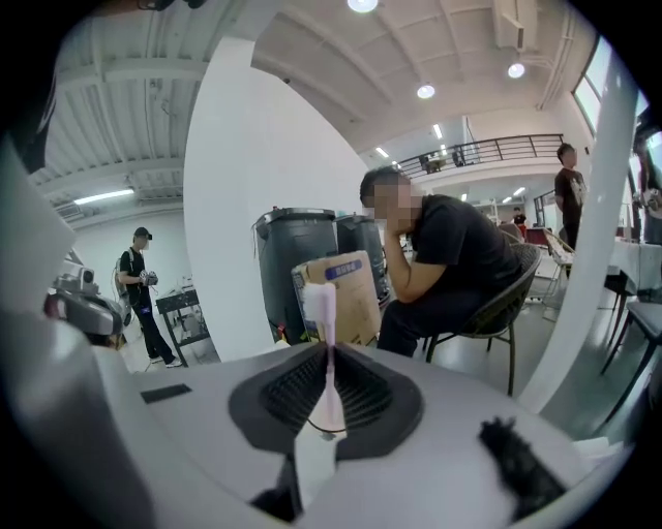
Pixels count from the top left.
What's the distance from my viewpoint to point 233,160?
About 50.6 cm
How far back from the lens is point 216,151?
About 45.2 cm
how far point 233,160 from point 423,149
About 639.3 cm
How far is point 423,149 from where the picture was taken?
About 430.2 cm
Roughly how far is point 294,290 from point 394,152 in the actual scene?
About 646.1 cm
